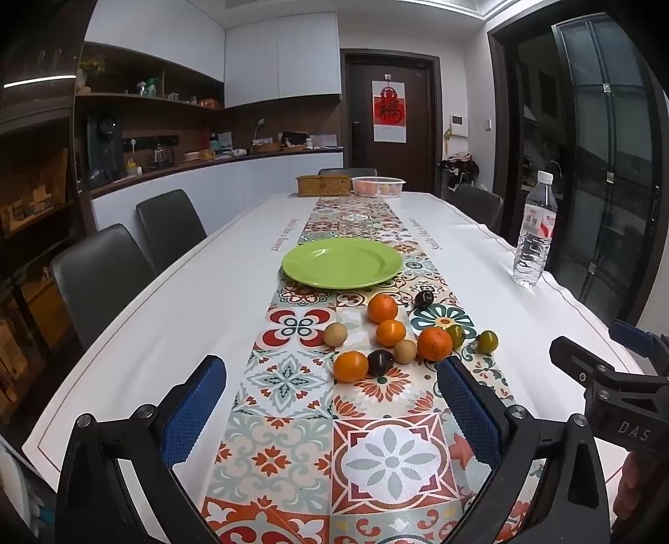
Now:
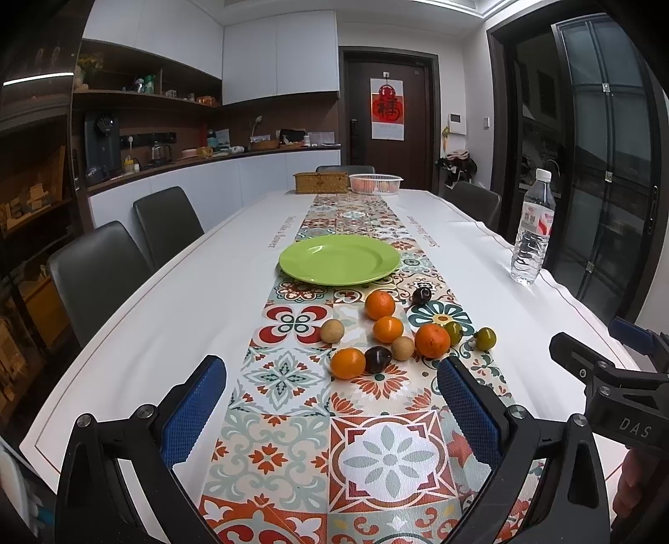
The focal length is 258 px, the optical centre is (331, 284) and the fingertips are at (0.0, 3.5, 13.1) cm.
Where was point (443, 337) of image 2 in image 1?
[445, 340]
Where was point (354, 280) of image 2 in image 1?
[357, 283]
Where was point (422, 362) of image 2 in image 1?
[425, 365]
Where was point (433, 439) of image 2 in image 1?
[435, 442]
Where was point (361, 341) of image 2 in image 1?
[364, 344]
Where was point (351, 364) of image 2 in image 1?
[354, 367]
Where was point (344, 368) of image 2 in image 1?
[347, 371]
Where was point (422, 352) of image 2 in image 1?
[424, 356]
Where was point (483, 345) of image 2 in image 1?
[485, 348]
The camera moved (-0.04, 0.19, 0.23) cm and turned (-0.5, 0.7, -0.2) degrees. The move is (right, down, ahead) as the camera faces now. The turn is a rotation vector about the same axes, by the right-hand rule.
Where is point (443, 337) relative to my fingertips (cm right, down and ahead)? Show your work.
Same point in image 1: (445, 340)
Lens distortion: small
Corrected for the turn = (445, 340) rotated by (0.5, -0.7, 0.2) degrees = (441, 338)
Shift in x = 441 - 443 = -2 px, too small to triangulate
Estimated depth ≈ 25.2 cm
Right of the camera ≈ 11.8 cm
Down from the camera ≈ 5.7 cm
From the fingertips = (right, down, depth) - fingertips = (11.8, 5.7, 25.2) - (0.0, 3.5, 13.1) = (11.8, 2.2, 12.1) cm
If I closed now, would that point be between the fingertips? no
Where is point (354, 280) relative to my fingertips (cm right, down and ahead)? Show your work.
Same point in image 1: (357, 283)
Lens distortion: small
Corrected for the turn = (357, 283) rotated by (0.5, -0.7, 0.2) degrees = (354, 281)
Shift in y = 281 - 280 = 1 px, too small to triangulate
Estimated depth ≈ 39.1 cm
Right of the camera = (x - centre x) * depth / focal length = (354 - 331) * 39.1 / 258 = 3.5 cm
Down from the camera = (y - centre y) * depth / focal length = (280 - 284) * 39.1 / 258 = -0.6 cm
From the fingertips = (right, down, depth) - fingertips = (3.5, -0.6, 39.1) - (0.0, 3.5, 13.1) = (3.5, -4.1, 26.0) cm
If I closed now, would that point be between the fingertips? no
